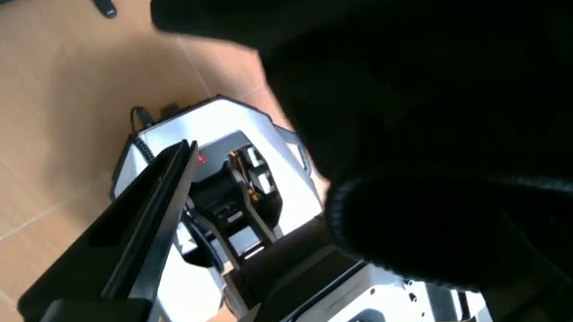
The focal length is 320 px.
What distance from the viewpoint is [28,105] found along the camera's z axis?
0.855 metres

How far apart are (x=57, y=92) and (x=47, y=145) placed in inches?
6.05

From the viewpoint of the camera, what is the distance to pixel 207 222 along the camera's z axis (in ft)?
2.892

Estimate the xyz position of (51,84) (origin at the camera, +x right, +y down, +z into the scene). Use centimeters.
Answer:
(-63.9, -20.9, 86.5)

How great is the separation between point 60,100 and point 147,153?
351 millimetres

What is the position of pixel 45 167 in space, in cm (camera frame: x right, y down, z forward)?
(-68.5, 1.8, 90.5)

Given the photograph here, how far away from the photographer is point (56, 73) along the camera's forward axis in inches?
33.97

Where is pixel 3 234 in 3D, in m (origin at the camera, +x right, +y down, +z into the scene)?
(-0.796, 0.208, 0.894)

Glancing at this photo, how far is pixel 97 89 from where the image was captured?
91.4cm

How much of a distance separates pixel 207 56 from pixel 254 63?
0.536ft

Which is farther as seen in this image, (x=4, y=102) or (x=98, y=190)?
(x=98, y=190)

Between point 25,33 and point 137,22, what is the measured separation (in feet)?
0.882

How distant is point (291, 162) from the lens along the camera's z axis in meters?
0.964

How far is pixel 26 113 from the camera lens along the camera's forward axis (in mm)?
857

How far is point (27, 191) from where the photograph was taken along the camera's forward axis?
0.898 metres

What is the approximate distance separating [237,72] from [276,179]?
39.9 cm

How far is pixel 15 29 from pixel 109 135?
33.4cm

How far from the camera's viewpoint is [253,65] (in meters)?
1.109

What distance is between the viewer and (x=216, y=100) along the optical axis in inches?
32.75
